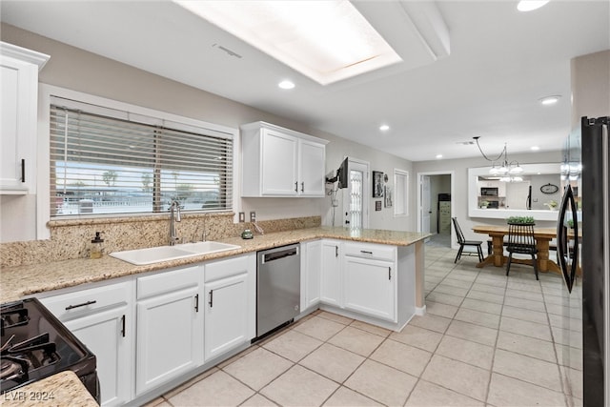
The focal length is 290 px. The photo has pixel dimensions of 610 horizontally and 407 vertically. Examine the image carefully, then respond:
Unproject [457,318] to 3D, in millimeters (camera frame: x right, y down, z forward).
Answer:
(1615, 1225, 3094)

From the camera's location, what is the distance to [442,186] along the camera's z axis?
34.1 ft

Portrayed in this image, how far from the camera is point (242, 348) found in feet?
8.05

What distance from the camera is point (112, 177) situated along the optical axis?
2.27m

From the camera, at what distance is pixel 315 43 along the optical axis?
7.05 ft

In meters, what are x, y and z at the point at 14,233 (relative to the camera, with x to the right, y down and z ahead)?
(-1.80, 0.18, 1.81)

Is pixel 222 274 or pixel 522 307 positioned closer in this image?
pixel 222 274

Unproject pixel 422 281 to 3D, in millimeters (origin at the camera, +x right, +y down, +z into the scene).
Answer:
(1308, 869, 3236)

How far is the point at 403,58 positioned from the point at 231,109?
6.03 feet

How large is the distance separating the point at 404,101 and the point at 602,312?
2.48 meters

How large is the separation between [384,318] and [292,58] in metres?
2.50

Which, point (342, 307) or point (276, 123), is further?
point (276, 123)

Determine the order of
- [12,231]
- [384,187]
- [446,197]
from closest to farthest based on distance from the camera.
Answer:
[12,231]
[384,187]
[446,197]

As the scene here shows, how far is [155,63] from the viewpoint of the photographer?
7.53 feet

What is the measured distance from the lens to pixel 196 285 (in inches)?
81.0

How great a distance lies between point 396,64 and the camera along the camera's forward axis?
218cm

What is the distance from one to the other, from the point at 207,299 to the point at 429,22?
7.50ft

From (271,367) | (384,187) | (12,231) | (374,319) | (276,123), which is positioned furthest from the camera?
(384,187)

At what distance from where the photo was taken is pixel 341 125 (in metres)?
4.22

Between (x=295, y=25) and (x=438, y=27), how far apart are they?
89 cm

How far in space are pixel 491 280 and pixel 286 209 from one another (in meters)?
3.40

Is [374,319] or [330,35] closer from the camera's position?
[330,35]

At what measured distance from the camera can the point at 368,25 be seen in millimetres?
1953
